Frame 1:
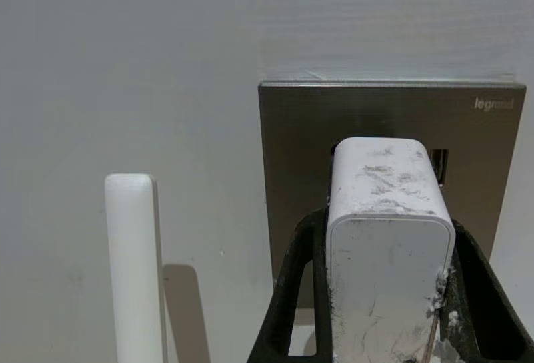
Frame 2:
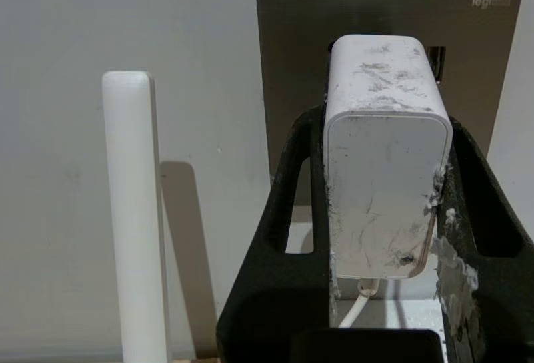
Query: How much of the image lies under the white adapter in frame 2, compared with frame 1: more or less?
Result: more
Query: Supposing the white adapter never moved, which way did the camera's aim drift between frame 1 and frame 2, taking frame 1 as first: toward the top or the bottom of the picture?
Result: the bottom
